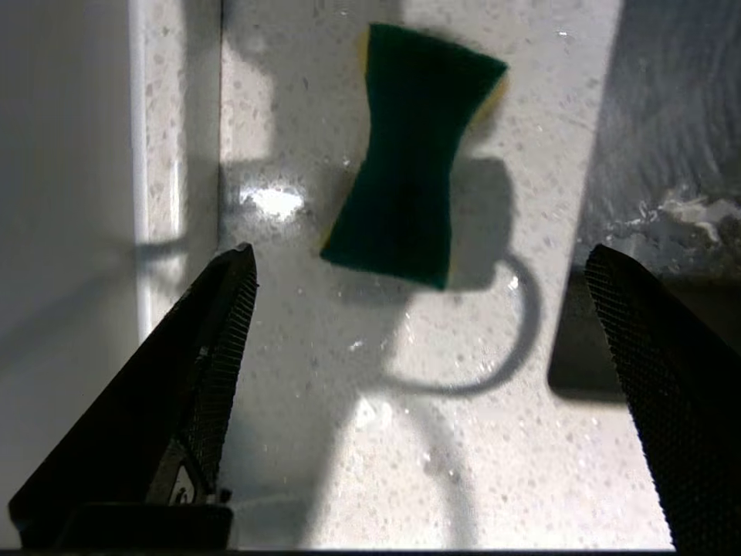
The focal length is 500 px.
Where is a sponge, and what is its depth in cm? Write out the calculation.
Position in the image: (432, 79)
Endpoints: (381, 274), (440, 39)
Size in the image = sqrt((440 - 381)**2 + (274 - 39)**2) = 242 px
True size ~ 9.6 cm
Distance = focal length * true size / size in the image = 500 * 9.6 / 242 = 19.8 cm
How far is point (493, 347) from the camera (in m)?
0.229
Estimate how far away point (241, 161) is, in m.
0.202
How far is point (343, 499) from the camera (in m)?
0.245
